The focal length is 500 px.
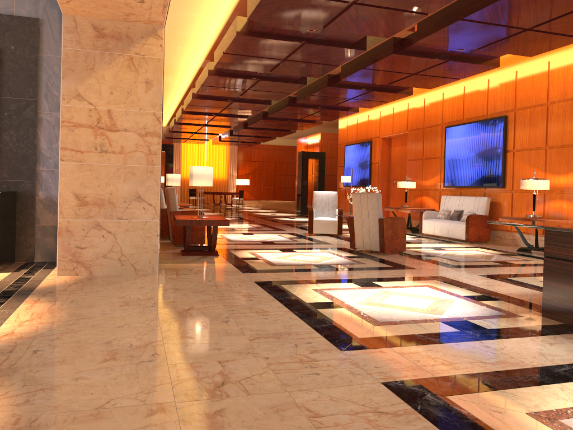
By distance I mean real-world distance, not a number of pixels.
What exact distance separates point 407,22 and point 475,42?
145 centimetres

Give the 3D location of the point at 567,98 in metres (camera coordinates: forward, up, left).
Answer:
(8.60, 1.67, -4.88)

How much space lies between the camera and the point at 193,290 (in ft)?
15.3

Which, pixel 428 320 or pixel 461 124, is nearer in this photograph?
pixel 428 320

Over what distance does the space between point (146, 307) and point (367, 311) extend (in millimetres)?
1789

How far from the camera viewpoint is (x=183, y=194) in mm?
29370

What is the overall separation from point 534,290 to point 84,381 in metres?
4.47

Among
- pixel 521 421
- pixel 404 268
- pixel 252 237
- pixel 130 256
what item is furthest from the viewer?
pixel 252 237

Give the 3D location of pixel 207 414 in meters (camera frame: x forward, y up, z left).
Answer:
(2.14, -0.94, 0.34)

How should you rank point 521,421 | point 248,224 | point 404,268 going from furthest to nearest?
point 248,224, point 404,268, point 521,421

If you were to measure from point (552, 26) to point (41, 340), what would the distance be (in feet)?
23.1

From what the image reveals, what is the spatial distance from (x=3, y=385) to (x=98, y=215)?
3080 millimetres

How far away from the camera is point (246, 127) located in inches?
761

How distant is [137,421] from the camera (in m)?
2.05

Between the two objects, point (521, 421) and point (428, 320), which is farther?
point (428, 320)

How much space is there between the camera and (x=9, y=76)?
235 inches

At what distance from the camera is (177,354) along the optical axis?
9.46 feet

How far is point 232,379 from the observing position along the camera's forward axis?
253 centimetres

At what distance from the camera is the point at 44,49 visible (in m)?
6.09

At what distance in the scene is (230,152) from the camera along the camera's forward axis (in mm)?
30103

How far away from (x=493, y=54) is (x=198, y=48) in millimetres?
6439

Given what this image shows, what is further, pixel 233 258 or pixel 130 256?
pixel 233 258

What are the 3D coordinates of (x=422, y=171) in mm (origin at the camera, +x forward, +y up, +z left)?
(12842, 609, -3514)
